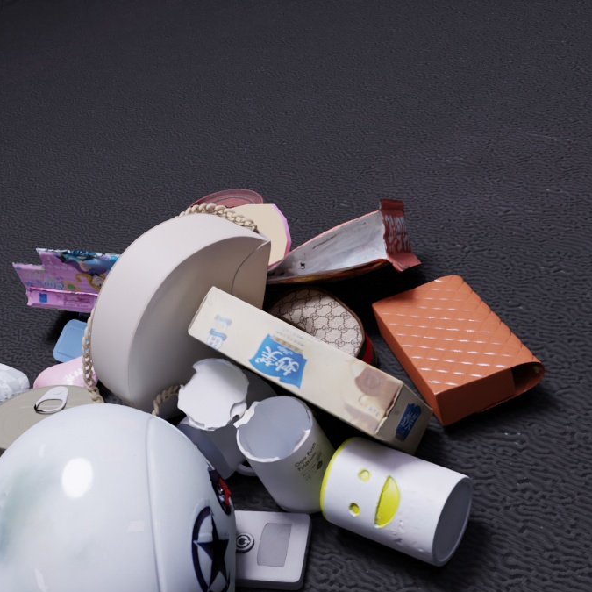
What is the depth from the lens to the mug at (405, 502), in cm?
70.3
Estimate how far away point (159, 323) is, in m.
0.787
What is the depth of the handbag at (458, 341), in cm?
84.3
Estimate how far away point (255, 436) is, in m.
0.729
